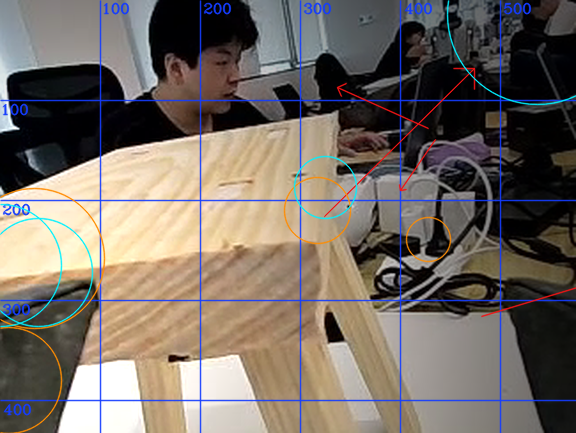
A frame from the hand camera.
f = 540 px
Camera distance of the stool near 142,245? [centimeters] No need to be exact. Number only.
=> 12
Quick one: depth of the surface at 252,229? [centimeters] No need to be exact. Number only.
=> 12
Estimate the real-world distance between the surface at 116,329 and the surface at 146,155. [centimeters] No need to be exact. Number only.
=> 19
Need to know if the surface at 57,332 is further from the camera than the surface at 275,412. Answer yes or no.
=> no
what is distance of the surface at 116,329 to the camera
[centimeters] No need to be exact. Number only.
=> 12
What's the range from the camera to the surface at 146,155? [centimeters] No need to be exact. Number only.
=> 29
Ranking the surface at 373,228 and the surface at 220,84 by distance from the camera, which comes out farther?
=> surface at 220,84
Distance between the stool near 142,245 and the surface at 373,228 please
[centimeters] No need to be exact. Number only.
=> 62
